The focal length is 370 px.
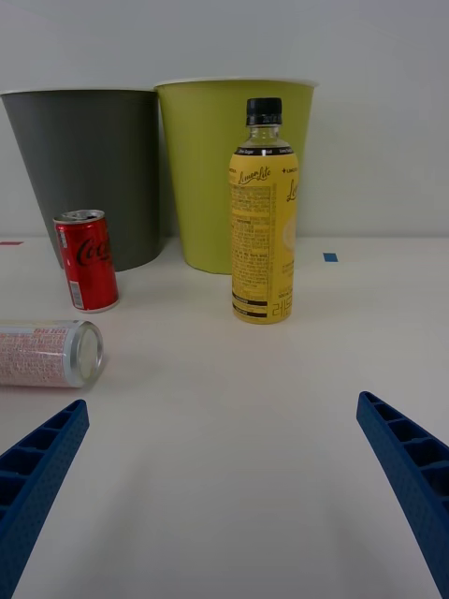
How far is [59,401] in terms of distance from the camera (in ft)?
0.93

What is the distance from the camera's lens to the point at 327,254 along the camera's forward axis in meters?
0.57

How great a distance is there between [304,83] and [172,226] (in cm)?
33.2

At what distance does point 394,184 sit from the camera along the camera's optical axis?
0.60m

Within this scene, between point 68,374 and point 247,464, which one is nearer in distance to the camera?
point 247,464

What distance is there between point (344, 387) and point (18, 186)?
64.4cm

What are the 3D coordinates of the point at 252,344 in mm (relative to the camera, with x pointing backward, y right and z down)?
(-349, 27, 42)

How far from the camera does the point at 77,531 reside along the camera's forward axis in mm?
194

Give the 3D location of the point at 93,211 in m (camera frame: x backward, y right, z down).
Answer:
(-0.406, -0.145, -0.098)

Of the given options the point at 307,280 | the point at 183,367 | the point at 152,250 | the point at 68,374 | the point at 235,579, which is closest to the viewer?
the point at 235,579

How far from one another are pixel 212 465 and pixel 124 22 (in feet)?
1.96

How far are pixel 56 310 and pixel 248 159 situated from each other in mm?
275

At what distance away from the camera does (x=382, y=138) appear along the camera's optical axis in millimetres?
572

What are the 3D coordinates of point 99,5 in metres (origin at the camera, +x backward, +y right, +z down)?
(-0.516, -0.175, -0.419)

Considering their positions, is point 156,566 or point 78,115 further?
point 78,115

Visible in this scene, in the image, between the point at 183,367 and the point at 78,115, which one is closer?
the point at 183,367

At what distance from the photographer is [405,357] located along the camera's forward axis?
324 millimetres

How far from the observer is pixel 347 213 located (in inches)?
24.95

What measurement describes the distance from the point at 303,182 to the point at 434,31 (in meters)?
0.26

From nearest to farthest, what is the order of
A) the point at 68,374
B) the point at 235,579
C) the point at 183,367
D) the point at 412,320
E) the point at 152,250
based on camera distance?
the point at 235,579
the point at 68,374
the point at 183,367
the point at 412,320
the point at 152,250

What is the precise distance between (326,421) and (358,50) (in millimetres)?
529

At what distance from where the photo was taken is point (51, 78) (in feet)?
1.84

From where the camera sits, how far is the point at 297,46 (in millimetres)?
523
